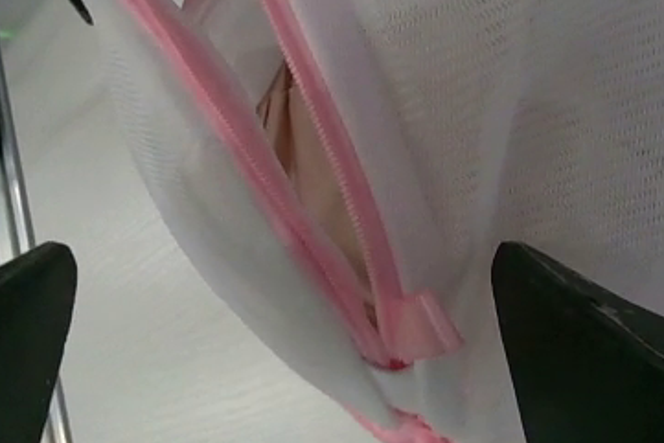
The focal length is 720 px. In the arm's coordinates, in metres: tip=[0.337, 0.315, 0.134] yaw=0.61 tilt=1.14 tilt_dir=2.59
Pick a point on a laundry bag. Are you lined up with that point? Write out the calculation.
Laundry bag: pixel (543, 37)
Going straight down, the gripper lands at: (281, 261)
Gap right in the picture ≈ 0.048 m
Gap up in the picture ≈ 0.044 m
Picture right, in the arm's axes = (cos(yaw), sin(yaw)) = (cos(0.61), sin(0.61)) = (0.820, 0.573)
Picture up, in the arm's axes = (-sin(yaw), cos(yaw)) = (-0.573, 0.820)
Move = gap right · picture right + gap up · picture up = 0.048 · (0.820, 0.573) + 0.044 · (-0.573, 0.820) = (0.014, 0.064) m
New position = tip + move = (0.337, 0.315) + (0.014, 0.064) = (0.351, 0.379) m
Length of the move = √(0.014² + 0.064²) = 0.066 m
Lined up (within 0.02 m)? 0.066 ≥ 0.02, so no
